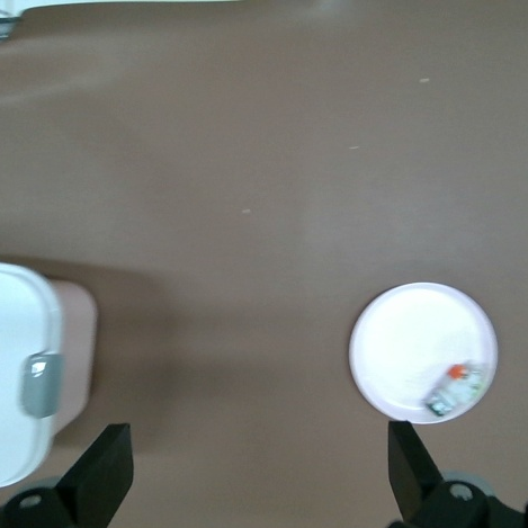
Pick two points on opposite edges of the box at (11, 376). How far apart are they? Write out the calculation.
True span ≈ 23.1 cm
Edge pixels: (11, 265), (11, 484)
Span in pixels = 484 − 265 = 219 px
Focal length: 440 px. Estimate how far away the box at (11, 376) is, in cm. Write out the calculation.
Depth = focal length × true span ÷ span in pixels = 440 × 23.1 ÷ 219 = 46.4 cm
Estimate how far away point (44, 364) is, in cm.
44.5
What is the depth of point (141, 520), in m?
0.599
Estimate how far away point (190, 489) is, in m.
0.596
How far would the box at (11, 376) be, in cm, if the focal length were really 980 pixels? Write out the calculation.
Depth = focal length × true span ÷ span in pixels = 980 × 23.1 ÷ 219 = 103.4 cm
